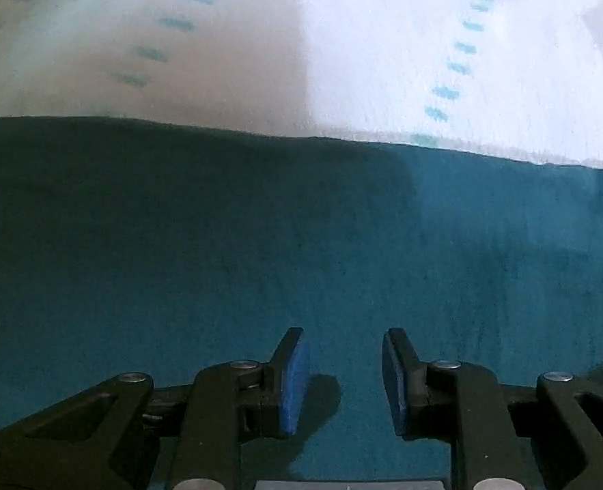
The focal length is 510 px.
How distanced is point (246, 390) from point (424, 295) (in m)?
0.12

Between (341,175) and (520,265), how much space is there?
0.09 meters

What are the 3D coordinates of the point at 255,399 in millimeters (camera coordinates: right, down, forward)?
(-10, 31, 99)

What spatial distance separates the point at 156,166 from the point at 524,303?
168mm

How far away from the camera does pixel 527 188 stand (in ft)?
0.74

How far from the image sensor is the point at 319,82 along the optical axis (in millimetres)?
266

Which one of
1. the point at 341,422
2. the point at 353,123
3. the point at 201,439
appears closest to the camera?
the point at 201,439

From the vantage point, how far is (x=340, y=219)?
21.4cm

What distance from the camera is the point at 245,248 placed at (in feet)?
0.68

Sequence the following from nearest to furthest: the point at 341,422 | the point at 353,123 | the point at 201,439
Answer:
the point at 201,439 → the point at 341,422 → the point at 353,123

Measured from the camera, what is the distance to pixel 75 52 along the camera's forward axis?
0.29 meters

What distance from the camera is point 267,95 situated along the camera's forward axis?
265 mm

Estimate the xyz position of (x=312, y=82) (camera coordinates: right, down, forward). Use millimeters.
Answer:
(5, -87, 266)

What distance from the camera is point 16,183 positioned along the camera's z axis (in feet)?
0.67

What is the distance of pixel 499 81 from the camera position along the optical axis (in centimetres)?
26.1

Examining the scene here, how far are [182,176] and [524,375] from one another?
16.6 centimetres

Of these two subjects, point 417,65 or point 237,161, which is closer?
point 237,161

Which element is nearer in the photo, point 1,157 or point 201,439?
point 201,439

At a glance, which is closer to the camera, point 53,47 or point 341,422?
point 341,422

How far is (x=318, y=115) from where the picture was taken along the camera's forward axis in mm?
258

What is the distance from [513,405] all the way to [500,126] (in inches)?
7.63

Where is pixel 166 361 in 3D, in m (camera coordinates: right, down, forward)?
(-0.053, 0.046, 0.194)

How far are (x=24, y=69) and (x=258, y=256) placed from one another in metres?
0.22
